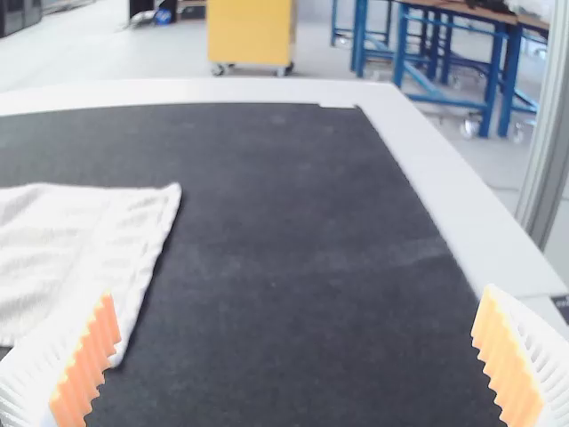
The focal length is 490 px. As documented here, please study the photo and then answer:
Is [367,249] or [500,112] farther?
[500,112]

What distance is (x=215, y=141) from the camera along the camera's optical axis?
0.703 metres

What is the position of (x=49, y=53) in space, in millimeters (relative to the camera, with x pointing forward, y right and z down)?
(4421, -2645, -1865)

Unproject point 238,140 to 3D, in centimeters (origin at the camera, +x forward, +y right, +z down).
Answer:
(71.2, -7.7, -12.4)

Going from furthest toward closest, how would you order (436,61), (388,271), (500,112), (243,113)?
1. (436,61)
2. (500,112)
3. (243,113)
4. (388,271)

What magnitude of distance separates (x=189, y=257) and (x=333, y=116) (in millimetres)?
462

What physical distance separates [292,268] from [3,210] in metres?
0.353

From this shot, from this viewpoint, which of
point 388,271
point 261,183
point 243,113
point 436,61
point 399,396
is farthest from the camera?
point 436,61

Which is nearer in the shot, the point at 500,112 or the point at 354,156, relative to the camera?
the point at 354,156

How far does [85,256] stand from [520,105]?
11.243ft

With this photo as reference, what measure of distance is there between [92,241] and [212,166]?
215 mm

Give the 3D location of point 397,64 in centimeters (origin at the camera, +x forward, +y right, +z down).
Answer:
(271.7, 63.3, -94.8)

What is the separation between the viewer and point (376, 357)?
0.354 metres

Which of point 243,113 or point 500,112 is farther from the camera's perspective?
point 500,112

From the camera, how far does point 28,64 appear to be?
411.2 centimetres

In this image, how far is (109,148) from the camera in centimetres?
67.0

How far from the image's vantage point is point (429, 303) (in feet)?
1.350

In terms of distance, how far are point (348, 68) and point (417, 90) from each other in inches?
34.59

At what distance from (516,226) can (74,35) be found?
6057 mm

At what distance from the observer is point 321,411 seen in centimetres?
30.8

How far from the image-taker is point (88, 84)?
1002 mm

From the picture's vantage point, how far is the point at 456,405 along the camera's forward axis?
311 mm

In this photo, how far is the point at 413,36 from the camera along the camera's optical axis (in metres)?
4.407
